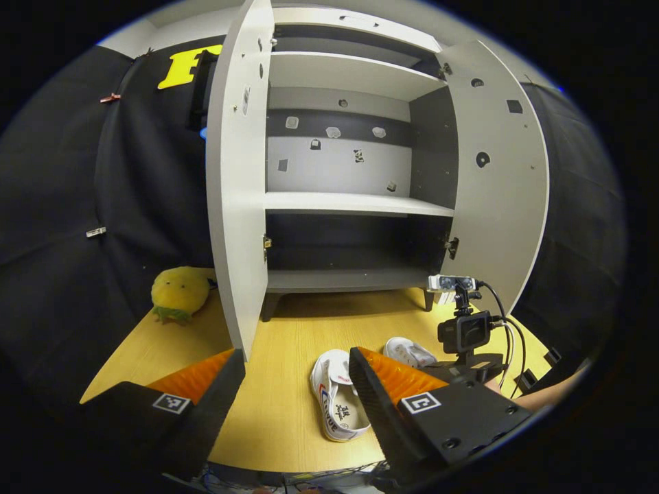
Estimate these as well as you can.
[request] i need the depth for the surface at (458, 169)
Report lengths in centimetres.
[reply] Around 45.3cm.
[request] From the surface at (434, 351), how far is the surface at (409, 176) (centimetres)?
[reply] Around 61.8cm.
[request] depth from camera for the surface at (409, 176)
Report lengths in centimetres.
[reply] Around 70.1cm.
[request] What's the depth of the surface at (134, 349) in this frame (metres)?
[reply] Around 0.291m.
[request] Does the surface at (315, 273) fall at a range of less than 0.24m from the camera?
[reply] No.
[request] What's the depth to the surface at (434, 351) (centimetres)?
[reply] Around 42.3cm.
